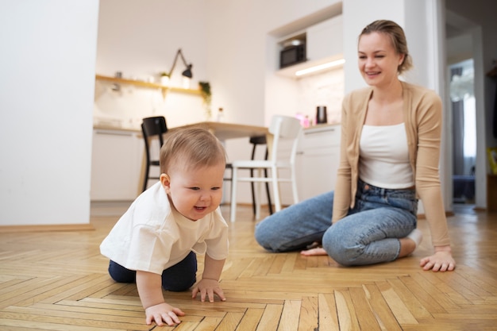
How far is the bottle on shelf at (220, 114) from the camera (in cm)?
585.2
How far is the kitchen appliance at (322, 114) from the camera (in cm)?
472.7
